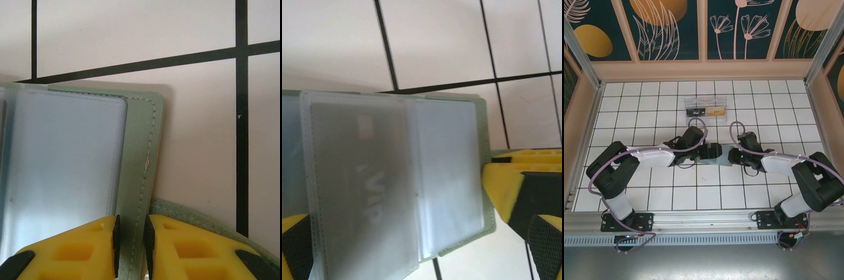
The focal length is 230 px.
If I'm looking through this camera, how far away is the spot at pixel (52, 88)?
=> About 10.8 cm.
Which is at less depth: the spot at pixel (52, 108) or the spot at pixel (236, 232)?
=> The spot at pixel (236, 232).
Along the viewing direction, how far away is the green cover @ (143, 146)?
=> About 9.1 cm.
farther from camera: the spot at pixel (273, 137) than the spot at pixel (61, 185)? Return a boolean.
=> False
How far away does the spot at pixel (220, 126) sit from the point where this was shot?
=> About 8.5 cm.
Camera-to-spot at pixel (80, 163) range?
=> About 9.9 cm.
